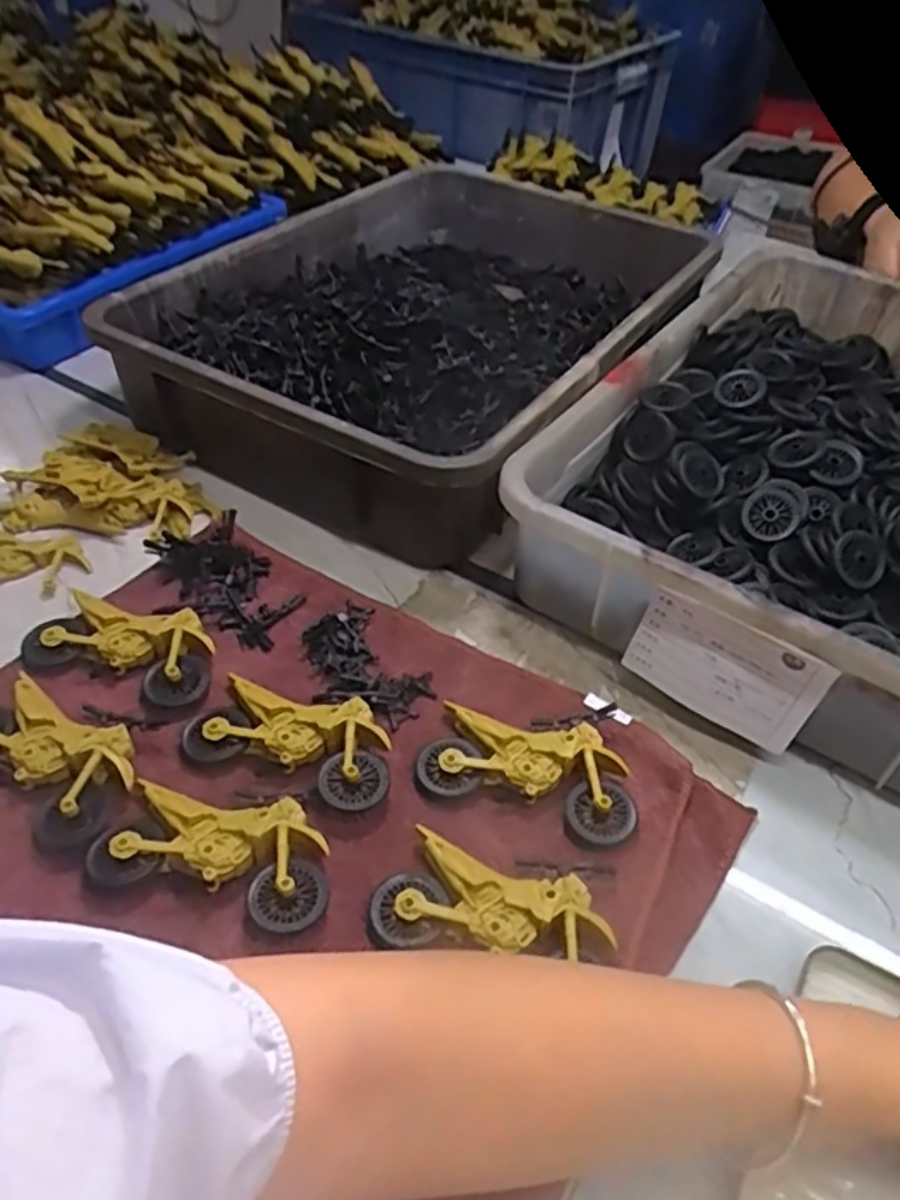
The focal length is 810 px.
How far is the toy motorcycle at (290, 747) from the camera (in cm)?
44.5
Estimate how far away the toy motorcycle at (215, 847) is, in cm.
39.6
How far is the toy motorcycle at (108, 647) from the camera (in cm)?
48.7
